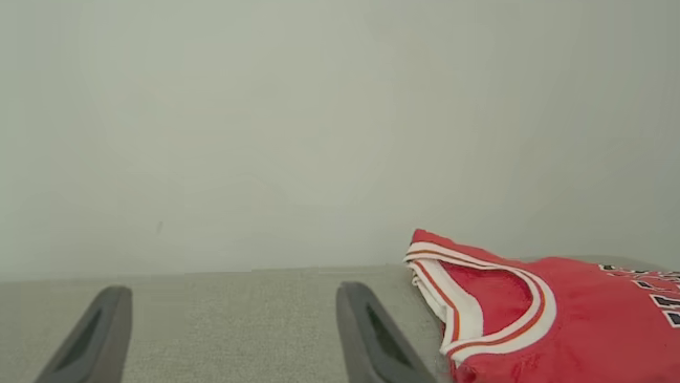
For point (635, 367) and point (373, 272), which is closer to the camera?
point (635, 367)

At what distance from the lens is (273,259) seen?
2.032 feet

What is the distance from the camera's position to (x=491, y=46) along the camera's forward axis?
584 mm

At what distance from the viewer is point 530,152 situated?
2.020ft

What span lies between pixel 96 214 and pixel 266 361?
0.371 meters

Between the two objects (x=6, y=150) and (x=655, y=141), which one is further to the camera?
(x=655, y=141)

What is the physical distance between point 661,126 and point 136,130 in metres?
0.568

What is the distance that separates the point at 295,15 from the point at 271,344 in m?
0.354

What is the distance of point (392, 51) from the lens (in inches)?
22.63

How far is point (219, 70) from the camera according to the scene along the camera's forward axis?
56.1 centimetres

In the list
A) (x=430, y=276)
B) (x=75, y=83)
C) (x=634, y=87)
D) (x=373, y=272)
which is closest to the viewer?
(x=430, y=276)

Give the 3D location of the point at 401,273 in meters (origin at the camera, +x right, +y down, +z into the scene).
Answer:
(0.055, 0.073, 0.469)

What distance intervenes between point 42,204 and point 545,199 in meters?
0.586

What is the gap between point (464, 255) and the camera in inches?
16.59

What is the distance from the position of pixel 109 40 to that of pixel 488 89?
15.77 inches

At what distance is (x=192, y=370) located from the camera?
0.307 meters

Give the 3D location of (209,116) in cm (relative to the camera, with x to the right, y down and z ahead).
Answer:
(-14.4, -8.2, 57.1)

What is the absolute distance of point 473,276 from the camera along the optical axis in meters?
0.392

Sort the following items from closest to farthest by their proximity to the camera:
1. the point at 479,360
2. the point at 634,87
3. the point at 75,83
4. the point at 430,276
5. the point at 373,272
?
the point at 479,360
the point at 430,276
the point at 373,272
the point at 75,83
the point at 634,87

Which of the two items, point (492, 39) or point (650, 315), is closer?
point (650, 315)

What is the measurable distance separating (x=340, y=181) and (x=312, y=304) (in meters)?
0.231

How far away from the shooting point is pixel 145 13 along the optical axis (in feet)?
1.767

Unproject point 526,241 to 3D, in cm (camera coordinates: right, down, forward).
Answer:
(21.5, 6.1, 64.2)
